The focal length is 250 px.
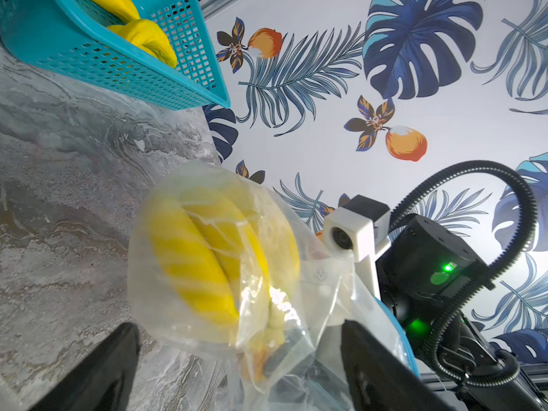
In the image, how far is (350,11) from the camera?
591 mm

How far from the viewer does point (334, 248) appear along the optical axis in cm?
21.4

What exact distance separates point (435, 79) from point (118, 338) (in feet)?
2.354

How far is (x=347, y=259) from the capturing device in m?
0.190

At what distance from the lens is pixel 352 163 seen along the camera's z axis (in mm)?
650

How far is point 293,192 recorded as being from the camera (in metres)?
0.688

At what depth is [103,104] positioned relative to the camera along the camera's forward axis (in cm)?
28.2

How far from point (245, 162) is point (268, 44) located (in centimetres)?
28.9

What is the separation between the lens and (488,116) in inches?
23.21

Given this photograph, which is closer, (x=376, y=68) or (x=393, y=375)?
(x=393, y=375)

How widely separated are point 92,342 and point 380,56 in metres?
0.711

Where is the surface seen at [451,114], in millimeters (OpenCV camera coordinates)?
(385, -191, 598)

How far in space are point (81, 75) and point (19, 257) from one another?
0.611ft

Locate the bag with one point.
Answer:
[276,331]

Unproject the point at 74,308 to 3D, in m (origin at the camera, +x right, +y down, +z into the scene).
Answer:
(-0.171, 0.083, 0.195)

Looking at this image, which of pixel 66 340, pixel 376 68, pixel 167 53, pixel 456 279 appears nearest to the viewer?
pixel 66 340

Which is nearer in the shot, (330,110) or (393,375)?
(393,375)

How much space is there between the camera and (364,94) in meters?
0.617
